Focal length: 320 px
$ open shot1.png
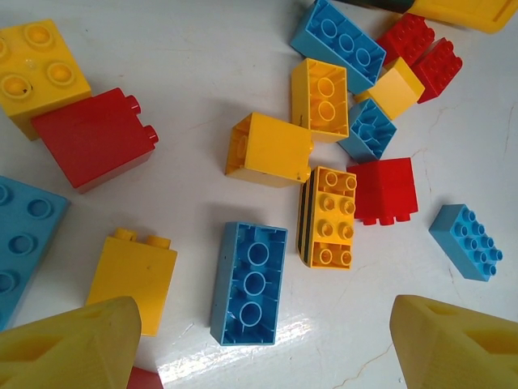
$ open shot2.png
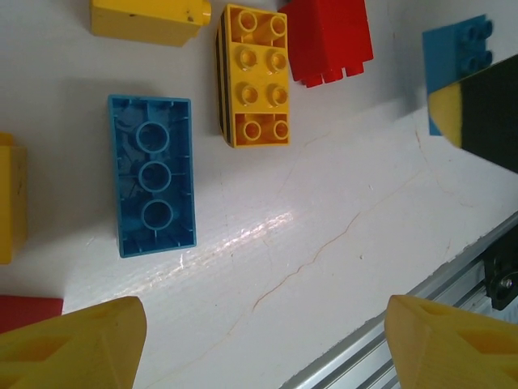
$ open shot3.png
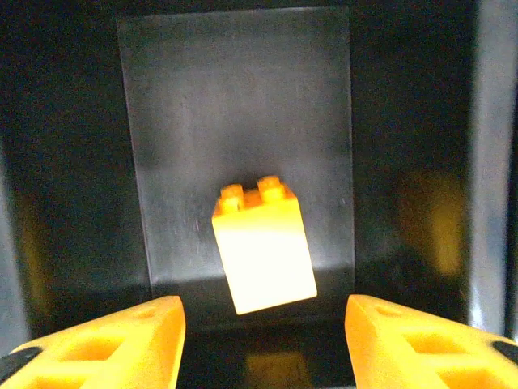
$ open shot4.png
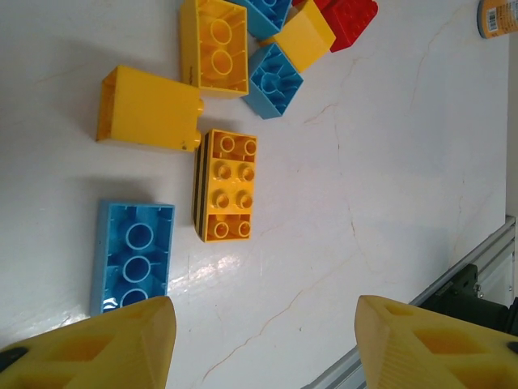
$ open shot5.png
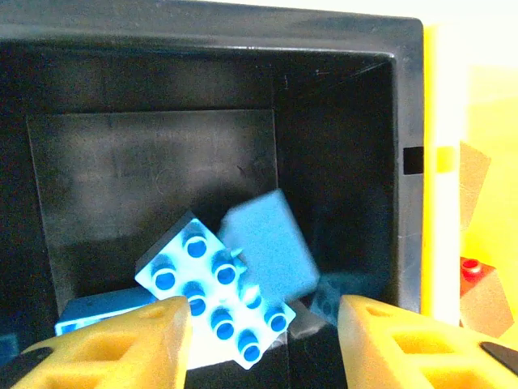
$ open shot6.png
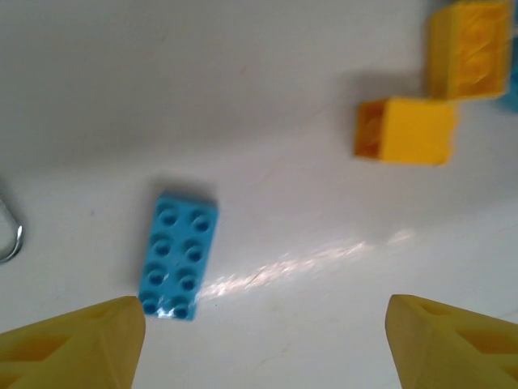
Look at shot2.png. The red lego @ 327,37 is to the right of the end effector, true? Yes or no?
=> Yes
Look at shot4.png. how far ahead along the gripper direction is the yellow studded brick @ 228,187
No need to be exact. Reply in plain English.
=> Looks like 0.10 m.
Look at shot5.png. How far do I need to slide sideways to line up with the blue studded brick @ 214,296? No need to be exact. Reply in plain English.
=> I'd say 0.02 m left.
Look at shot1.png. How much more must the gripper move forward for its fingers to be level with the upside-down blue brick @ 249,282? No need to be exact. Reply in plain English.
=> Looks like 0.07 m.
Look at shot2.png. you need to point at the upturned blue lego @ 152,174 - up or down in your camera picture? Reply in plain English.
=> Up, in the image.
